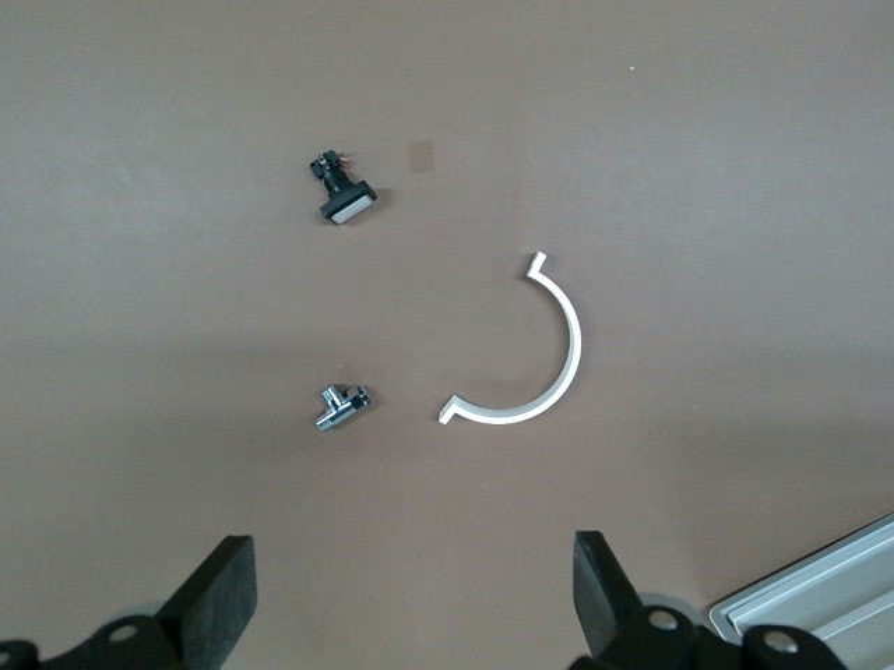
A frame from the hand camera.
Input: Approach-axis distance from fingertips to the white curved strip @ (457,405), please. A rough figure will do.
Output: Around 15 inches.
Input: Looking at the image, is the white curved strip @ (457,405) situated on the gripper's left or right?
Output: Right.
